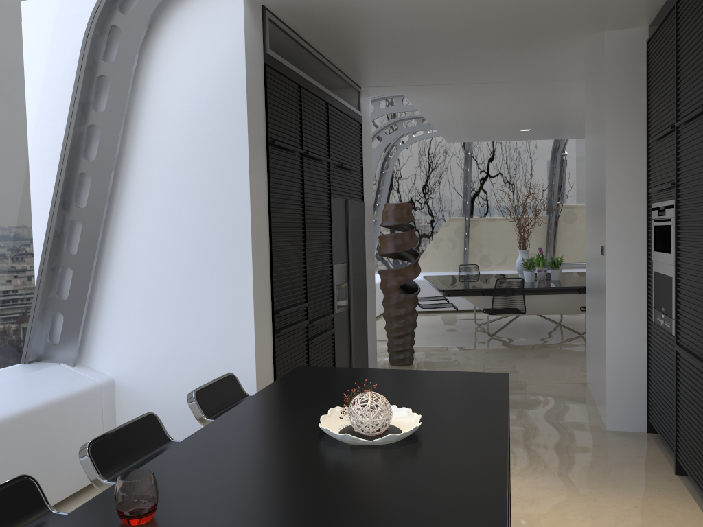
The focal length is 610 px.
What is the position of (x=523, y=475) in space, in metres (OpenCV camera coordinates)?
(1.05, 1.29, 3.72)

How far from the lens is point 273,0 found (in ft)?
11.9

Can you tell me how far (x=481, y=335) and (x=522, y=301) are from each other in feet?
2.83

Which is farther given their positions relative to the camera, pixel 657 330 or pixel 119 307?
pixel 657 330

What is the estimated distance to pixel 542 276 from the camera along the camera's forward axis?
8.86 metres

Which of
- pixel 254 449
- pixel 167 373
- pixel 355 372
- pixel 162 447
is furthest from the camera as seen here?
pixel 167 373

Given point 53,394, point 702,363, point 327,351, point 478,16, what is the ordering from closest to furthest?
point 702,363 < point 53,394 < point 478,16 < point 327,351

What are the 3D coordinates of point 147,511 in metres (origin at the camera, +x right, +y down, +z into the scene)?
(-0.46, 0.56, 1.38)

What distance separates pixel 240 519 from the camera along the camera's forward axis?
4.56 feet

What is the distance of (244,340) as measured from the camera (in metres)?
3.57

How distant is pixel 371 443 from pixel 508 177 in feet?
32.2

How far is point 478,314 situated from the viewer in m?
10.8

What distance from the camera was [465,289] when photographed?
7.75 metres

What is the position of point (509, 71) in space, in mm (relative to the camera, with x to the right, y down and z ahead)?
(1405, -1704, 5406)

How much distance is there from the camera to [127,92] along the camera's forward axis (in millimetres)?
3595

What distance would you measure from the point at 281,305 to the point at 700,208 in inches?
96.6

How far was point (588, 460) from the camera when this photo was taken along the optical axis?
12.9 feet

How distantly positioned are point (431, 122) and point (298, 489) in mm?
6821

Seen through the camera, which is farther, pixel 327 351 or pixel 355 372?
pixel 327 351

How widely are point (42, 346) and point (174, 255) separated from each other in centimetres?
108

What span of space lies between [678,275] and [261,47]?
111 inches

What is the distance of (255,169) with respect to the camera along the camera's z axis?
3.59 metres
